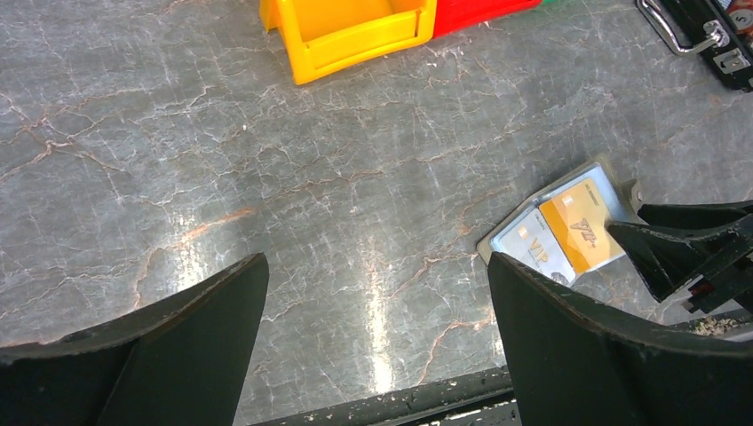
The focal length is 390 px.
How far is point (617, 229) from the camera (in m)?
0.355
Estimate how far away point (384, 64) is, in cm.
33.0
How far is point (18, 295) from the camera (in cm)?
24.8
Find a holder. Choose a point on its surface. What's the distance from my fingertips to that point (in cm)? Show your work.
Where the fingertips would meet: at (377, 262), depth ≈ 14.9 cm
Holder: at (568, 232), depth ≈ 37.0 cm
Forward = object depth − fingertip depth = 37.0 − 14.9 = 22.1 cm
Right of the fingertips ≈ 18.1 cm
Down from the fingertips ≈ -0.1 cm
Total distance = √(forward² + right² + down²) = √(22.1² + 18.1² + (-0.1)²) = 28.6 cm
